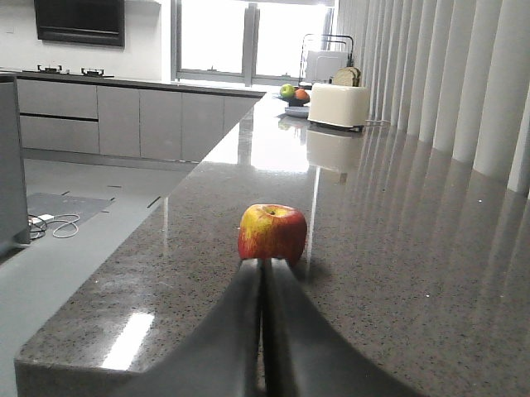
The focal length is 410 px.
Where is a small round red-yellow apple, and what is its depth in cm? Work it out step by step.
Pixel: (272, 235)
Opposite edges: (238, 229), (306, 237)
Span in pixels = sqrt((306 - 238)**2 + (237 - 229)**2) = 68 px
Real span ~ 7.1 cm
Distance from the camera = focal length * real span / span in pixels = 410 * 7.1 / 68 = 42.8 cm
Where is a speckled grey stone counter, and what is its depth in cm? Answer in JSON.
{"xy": [413, 280], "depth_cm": 43.1}
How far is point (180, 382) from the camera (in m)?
0.061
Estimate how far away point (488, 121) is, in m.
0.999
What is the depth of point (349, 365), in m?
0.067
